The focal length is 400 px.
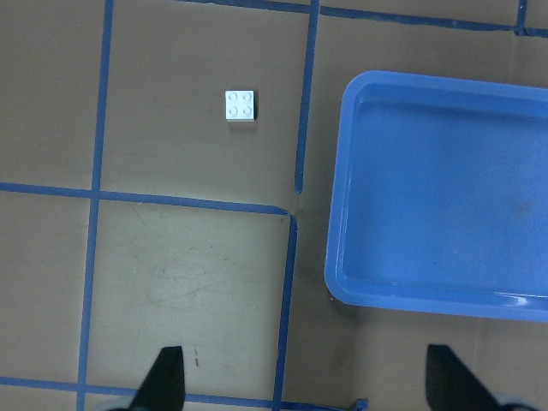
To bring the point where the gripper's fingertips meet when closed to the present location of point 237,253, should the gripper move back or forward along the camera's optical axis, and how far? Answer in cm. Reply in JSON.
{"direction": "forward", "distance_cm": 32.1}

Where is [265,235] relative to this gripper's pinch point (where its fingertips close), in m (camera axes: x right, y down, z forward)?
(-0.027, -0.022, 0.320)

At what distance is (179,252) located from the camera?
48.2 centimetres

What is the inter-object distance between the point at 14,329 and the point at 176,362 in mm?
465

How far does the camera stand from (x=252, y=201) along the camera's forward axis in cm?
47.9

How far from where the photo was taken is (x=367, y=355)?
1.603 feet

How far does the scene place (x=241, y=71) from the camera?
0.47m

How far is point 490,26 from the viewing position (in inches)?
18.55

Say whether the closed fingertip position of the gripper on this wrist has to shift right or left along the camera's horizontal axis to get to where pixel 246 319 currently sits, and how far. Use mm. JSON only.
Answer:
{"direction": "left", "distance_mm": 50}

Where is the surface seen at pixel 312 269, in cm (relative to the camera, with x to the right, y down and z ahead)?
(4.3, 7.9, 48.3)

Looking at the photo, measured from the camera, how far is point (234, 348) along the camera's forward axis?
19.18 inches

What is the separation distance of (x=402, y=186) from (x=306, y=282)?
0.16 meters

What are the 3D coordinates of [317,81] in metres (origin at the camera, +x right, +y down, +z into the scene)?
(0.047, -0.147, 0.473)

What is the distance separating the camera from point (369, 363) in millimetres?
489

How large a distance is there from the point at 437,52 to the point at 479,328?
0.34m

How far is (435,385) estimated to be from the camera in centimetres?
13.7

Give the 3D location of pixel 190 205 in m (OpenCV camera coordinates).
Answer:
(-0.105, 0.001, 0.479)

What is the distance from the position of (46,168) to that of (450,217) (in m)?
0.49

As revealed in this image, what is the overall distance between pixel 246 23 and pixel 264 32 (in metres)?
0.02

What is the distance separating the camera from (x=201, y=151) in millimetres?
477

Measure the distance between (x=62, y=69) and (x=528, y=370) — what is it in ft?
2.23

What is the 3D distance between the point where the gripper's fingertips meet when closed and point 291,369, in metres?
0.36
